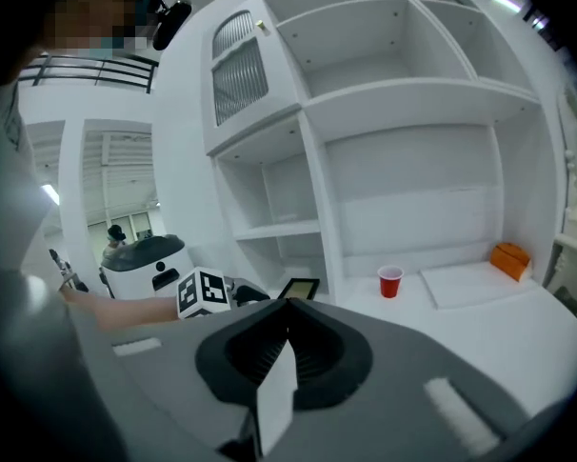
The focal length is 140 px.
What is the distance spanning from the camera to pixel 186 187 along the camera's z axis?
2.917 feet

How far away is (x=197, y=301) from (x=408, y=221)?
0.609m

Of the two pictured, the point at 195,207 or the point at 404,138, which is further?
the point at 195,207

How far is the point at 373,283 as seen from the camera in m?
0.441

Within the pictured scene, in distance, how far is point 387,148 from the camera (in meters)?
0.384

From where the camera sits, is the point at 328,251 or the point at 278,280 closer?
the point at 328,251

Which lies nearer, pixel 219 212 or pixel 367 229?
pixel 367 229

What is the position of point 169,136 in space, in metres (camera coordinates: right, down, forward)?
(-0.983, -0.776, 0.864)

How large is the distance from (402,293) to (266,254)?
487 mm

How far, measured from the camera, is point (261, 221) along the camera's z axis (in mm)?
554

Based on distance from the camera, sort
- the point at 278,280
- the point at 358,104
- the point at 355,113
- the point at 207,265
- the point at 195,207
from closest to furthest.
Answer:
the point at 358,104 → the point at 355,113 → the point at 278,280 → the point at 195,207 → the point at 207,265

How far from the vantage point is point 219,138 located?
1.095ft

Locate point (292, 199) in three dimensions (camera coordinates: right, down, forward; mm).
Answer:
(17, -126, 568)

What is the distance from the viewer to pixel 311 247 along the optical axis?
0.593m

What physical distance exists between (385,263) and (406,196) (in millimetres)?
249

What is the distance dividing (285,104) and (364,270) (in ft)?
1.870

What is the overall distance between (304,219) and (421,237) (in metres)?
0.447

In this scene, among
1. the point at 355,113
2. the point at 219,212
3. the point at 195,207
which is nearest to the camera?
the point at 355,113

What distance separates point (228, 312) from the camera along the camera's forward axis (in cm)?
8.0

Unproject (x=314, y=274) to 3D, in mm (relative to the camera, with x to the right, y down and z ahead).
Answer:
(110, 185, 586)

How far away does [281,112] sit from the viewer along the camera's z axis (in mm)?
256

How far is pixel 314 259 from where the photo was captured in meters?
0.589

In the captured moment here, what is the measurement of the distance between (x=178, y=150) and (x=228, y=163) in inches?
33.66
